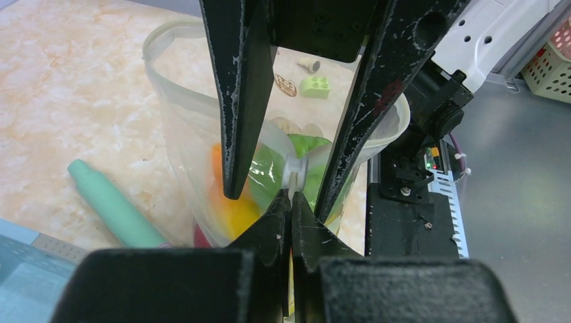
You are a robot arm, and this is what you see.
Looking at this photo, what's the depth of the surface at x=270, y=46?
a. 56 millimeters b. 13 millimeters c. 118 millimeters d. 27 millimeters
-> c. 118 millimeters
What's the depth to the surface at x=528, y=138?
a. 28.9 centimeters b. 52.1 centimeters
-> b. 52.1 centimeters
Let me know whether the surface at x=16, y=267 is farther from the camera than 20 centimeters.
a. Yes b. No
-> a. Yes
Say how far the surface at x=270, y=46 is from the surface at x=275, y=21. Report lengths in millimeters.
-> 14 millimeters
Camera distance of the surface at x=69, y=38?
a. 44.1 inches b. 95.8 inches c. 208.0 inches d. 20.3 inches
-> d. 20.3 inches
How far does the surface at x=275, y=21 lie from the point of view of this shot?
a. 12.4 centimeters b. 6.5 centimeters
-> a. 12.4 centimeters
